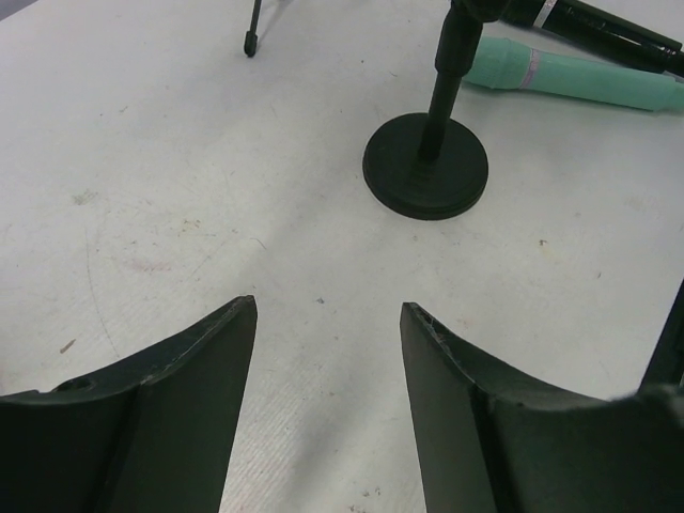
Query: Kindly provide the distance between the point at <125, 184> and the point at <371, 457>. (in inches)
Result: 11.8
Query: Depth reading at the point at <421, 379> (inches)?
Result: 4.3
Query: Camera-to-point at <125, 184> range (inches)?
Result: 14.3
